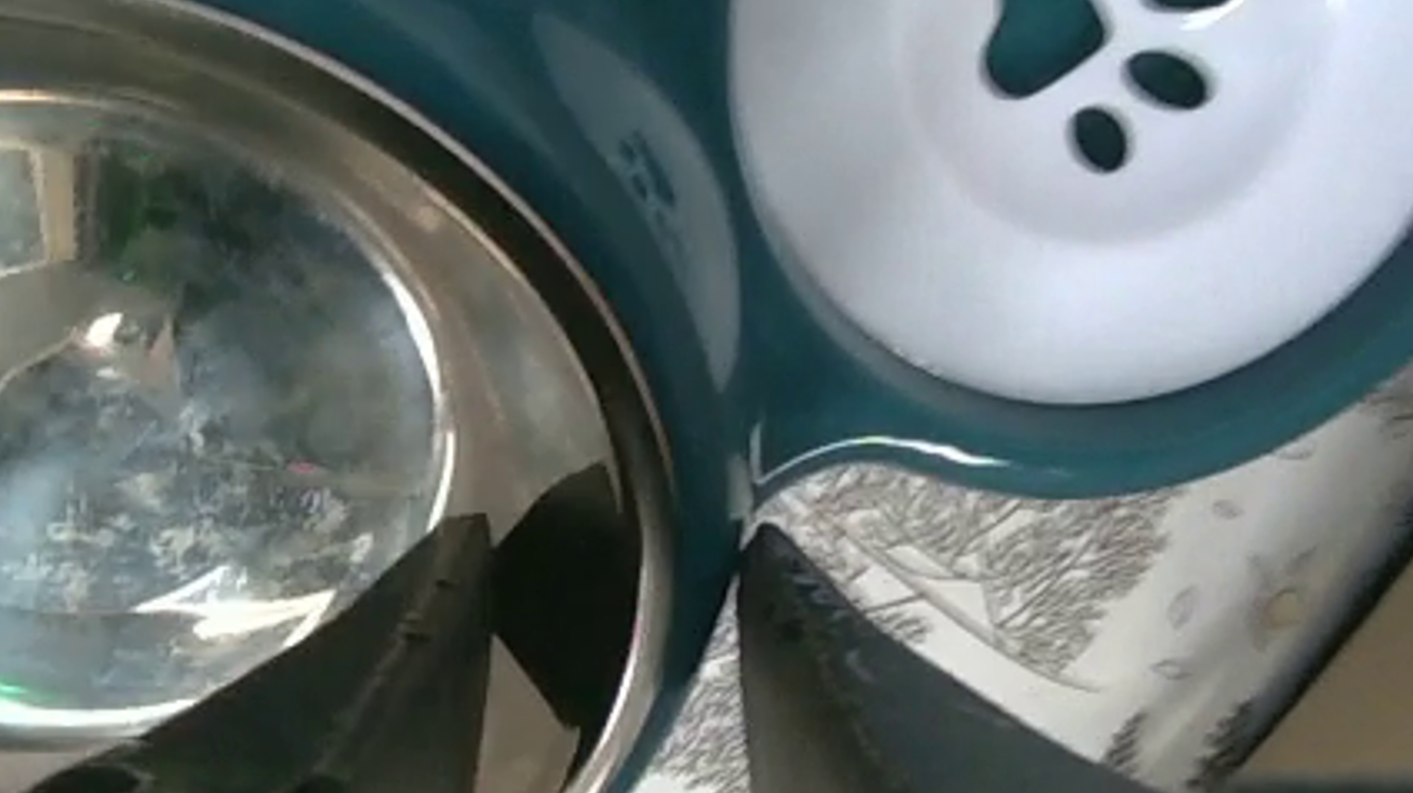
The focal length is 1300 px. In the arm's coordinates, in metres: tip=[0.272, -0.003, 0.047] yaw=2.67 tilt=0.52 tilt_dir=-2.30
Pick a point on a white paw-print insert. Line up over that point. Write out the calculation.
White paw-print insert: pixel (1121, 1)
Spot straight below the gripper: (607, 547)
Error right in the image: about 0.065 m
Error up in the image: about 0.059 m
Image right, in the arm's axes = (cos(yaw), sin(yaw)) = (cos(2.67), sin(2.67)) = (-0.891, 0.454)
Image up, in the arm's axes = (-sin(yaw), cos(yaw)) = (-0.454, -0.891)
Move = error right * image right + error up * image up = 0.065 * (-0.891, 0.454) + 0.059 * (-0.454, -0.891) = (-0.085, -0.023) m
Goal = tip + move = (0.272, -0.003) + (-0.085, -0.023) = (0.187, -0.026) m
Distance to move = sqrt((-0.085)^2 + (-0.023)^2) = 0.088 m
Lined up before moving (within 0.02 m)? 0.088 >= 0.02, so no
